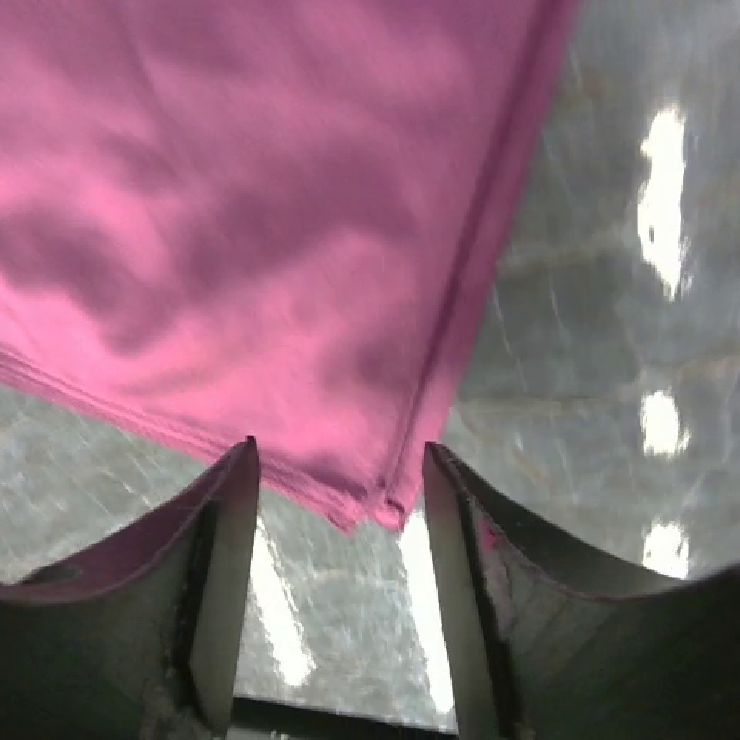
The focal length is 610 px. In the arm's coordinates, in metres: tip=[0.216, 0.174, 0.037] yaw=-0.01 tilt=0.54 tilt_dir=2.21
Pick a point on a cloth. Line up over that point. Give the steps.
Cloth: at (205, 224)
Spot straight below the gripper: (373, 406)
Offset right in the image ≈ -0.048 m
Offset up in the image ≈ 0.049 m
Image right, in the arm's axes = (cos(yaw), sin(yaw)) = (cos(-0.01), sin(-0.01)) = (1.000, -0.010)
Image up, in the arm's axes = (-sin(yaw), cos(yaw)) = (0.010, 1.000)
Move = offset right · image right + offset up · image up = -0.048 · (1.000, -0.010) + 0.049 · (0.010, 1.000) = (-0.048, 0.049) m
Target = tip + move = (0.216, 0.174) + (-0.048, 0.049) = (0.168, 0.223) m
Length of the move = √((-0.048)² + 0.049²) = 0.069 m
Lined up already (within 0.02 m)? 0.069 ≥ 0.02, so no
